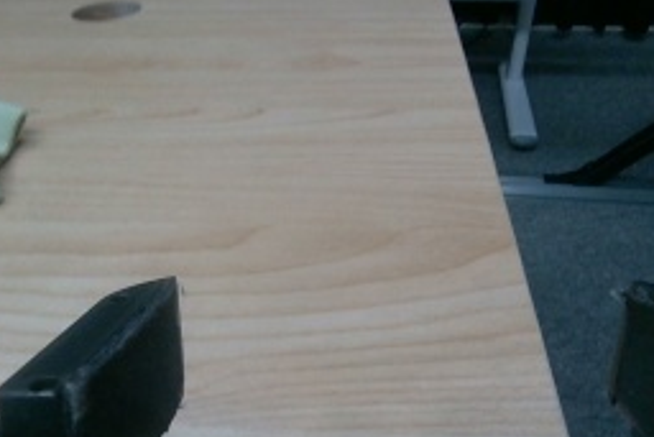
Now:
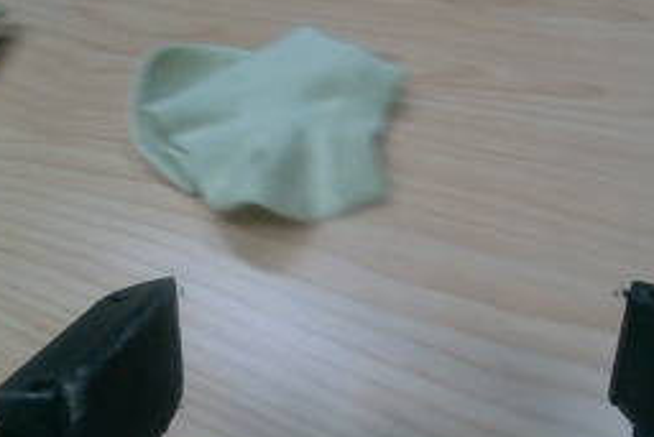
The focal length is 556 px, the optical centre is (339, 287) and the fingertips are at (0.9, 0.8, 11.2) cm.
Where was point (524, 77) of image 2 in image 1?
[142, 110]
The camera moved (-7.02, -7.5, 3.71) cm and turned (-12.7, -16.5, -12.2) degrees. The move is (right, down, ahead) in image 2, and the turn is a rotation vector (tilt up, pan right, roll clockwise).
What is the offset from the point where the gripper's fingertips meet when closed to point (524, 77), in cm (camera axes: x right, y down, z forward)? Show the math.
In image 1: (142, 110)
Lens distortion: small
Corrected for the turn = (142, 110) rotated by (12.7, 16.5, 12.2) degrees = (355, -49)
Parallax in x = 355 − 524 = -169 px
Pixels from centre = 355 − 339 = 16 px
Depth = (focal length × move right − pixels from centre × move ahead) ÷ parallax = (556 × (-7.02) − 16 × 3.71) ÷ (-169) = (-3903.12 − 59.36) ÷ (-169) = -3962.48 ÷ (-169) = 23.4 cm
Right of the camera = (x − centre x) × depth ÷ focal length = (524 − 339) × 23.4 ÷ 556 = 7.8 cm
Down from the camera = (y − centre y) × depth ÷ focal length = (77 − 287) × 23.4 ÷ 556 = -8.8 cm
Offset = (right, down, depth) − fingertips = (7.8, -8.8, 23.4) − (0.9, 0.8, 11.2) = (6.9, -9.6, 12.2) cm
Between the fingers? no
